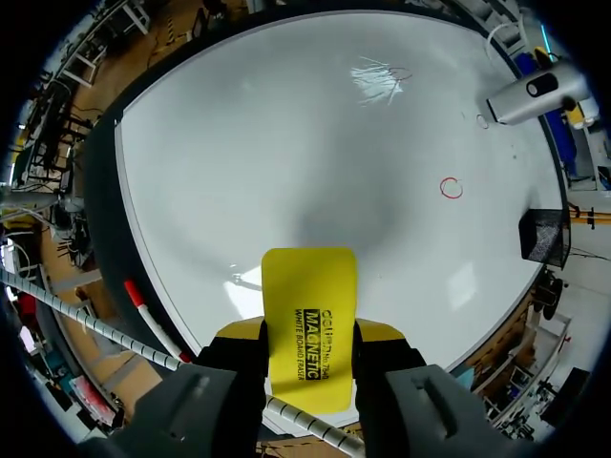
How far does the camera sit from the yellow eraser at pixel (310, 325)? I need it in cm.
Roughly 9.2 centimetres.
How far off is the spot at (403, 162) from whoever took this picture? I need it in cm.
Somewhere near 18.1 centimetres.
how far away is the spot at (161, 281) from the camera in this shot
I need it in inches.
I'd estimate 7.0 inches.
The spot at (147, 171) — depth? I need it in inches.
The depth is 6.7 inches.
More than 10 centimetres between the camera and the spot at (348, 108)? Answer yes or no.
Yes
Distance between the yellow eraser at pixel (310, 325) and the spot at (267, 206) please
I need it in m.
0.118 metres
